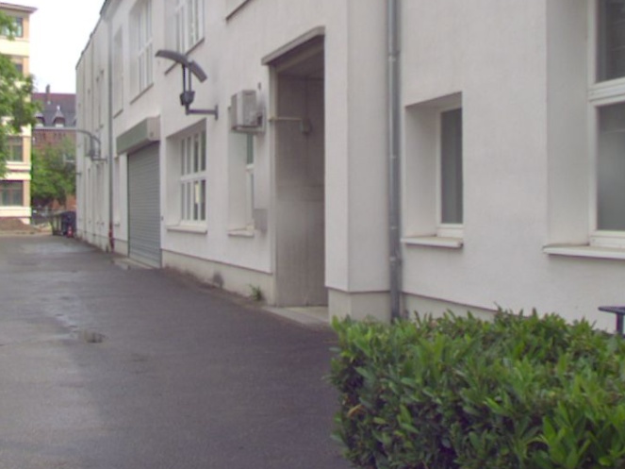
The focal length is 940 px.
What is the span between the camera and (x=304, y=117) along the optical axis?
44.4 feet

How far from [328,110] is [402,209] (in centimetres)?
156

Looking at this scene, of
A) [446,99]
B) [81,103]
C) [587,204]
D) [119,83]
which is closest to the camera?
[587,204]

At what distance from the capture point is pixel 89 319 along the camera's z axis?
42.6ft

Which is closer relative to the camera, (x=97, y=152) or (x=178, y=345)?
(x=178, y=345)

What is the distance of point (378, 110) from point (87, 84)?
3280cm

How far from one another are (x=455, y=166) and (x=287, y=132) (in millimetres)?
3449

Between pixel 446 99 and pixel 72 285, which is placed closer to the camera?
pixel 446 99

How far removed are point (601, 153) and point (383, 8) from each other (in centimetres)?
358

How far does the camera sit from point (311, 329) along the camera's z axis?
442 inches

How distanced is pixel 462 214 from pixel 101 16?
25593mm

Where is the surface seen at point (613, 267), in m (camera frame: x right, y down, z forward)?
(2.17, 0.23, 7.17)

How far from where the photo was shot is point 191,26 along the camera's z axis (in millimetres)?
19972

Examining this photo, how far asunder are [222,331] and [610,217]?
16.3ft

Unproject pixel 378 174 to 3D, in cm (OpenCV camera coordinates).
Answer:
(73, -67, 1074)

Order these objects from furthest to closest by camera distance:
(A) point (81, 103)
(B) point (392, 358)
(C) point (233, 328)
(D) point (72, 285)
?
(A) point (81, 103)
(D) point (72, 285)
(C) point (233, 328)
(B) point (392, 358)

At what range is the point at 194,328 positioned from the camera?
11.6 m

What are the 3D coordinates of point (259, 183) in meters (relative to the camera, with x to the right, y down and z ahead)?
(-0.82, -0.75, 14.17)

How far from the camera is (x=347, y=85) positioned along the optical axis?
1058 centimetres

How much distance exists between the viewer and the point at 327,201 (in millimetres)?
11297

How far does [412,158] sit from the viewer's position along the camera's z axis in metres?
10.5

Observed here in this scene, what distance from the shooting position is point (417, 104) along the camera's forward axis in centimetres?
1045

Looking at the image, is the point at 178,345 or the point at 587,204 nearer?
the point at 587,204
